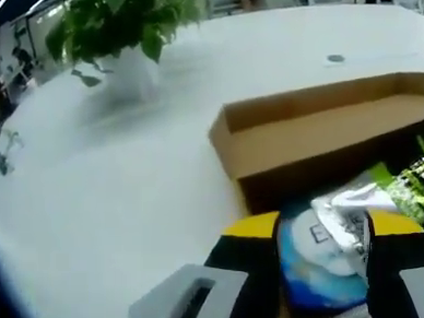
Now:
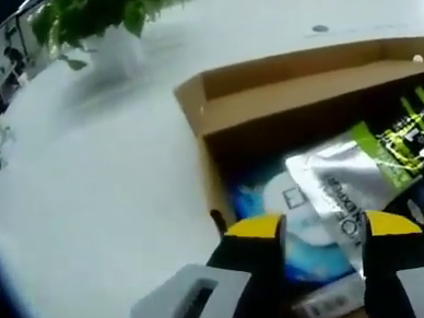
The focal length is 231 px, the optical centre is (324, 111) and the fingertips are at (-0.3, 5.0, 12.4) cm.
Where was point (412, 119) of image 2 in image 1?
out of view
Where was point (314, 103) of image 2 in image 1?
[340, 148]
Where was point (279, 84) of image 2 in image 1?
[301, 118]
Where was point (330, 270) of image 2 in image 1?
[352, 296]
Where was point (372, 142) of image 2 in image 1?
[390, 182]
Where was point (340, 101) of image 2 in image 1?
[364, 145]
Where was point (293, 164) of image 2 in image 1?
[319, 203]
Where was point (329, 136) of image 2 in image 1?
[352, 175]
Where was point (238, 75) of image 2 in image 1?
[261, 110]
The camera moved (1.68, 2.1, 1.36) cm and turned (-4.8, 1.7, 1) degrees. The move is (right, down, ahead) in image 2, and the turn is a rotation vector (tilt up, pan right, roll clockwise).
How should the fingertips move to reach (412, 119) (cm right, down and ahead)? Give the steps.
Match in image 1: out of view, so can't triangulate
Depth by eye ≈ 21.6 cm
Right of the camera ≈ 8.7 cm
Down from the camera ≈ 0.8 cm
Offset = (right, down, depth) - fingertips = (8.7, 0.8, 21.6) - (-0.3, 5.0, 12.4) = (9.0, -4.2, 9.2) cm
Between the fingers? no
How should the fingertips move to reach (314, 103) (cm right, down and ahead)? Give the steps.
Match in image 1: (340, 148)
Lens distortion: small
Corrected for the turn = (340, 148) rotated by (4.8, -1.7, -1) degrees = (333, 128)
Disparity in y = 128 - 103 = 25 px
Pixels from centre = 128 - 111 = 17 px
Depth = (focal length × move down - pixels from centre × move ahead) / disparity = (231 × 2.1 - 17 × 1.36) / 25 = (485.1 - 23.12) / 25 = 461.98 / 25 = 18.5 cm
Right of the camera = (x - centre x) × depth / focal length = (314 - 324) × 18.5 / 231 = -0.8 cm
Down from the camera = (y - centre y) × depth / focal length = (103 - 111) × 18.5 / 231 = -0.6 cm
Offset = (right, down, depth) - fingertips = (-0.8, -0.6, 18.5) - (-0.3, 5.0, 12.4) = (-0.5, -5.6, 6.1) cm
Between the fingers? no
